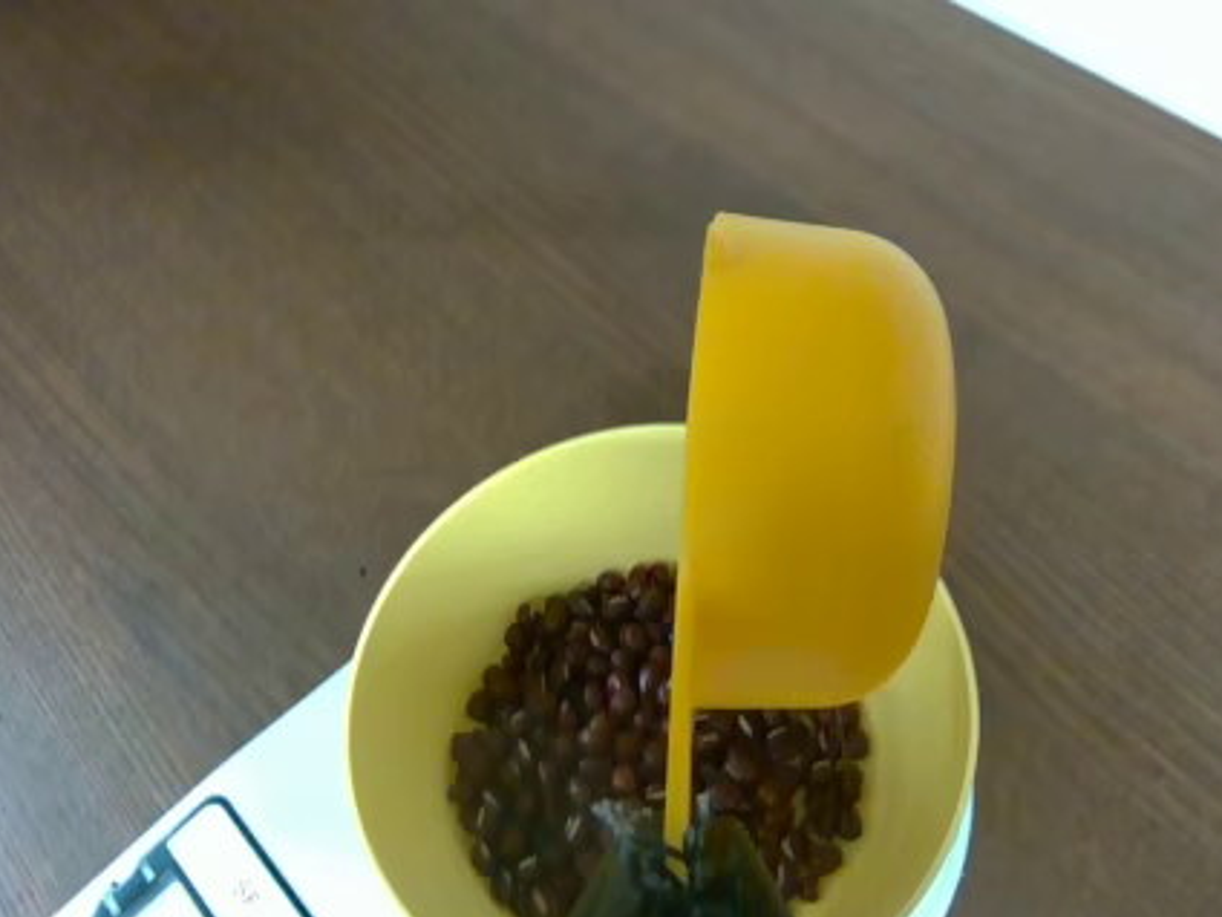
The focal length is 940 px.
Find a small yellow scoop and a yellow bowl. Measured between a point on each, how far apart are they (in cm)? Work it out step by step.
Small yellow scoop: at (822, 359), depth ≈ 9.9 cm
Yellow bowl: at (572, 514), depth ≈ 21.6 cm
Difference in the image plane ≈ 4.5 cm
Depth difference = 21.6 - 9.9 = 11.7 cm
Straight-line distance = √(difference in the image plane² + depth difference²) = √(4.5² + 11.7²) = 12.5 cm
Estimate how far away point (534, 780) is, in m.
0.203
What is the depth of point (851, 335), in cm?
10.1
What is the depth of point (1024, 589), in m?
0.281
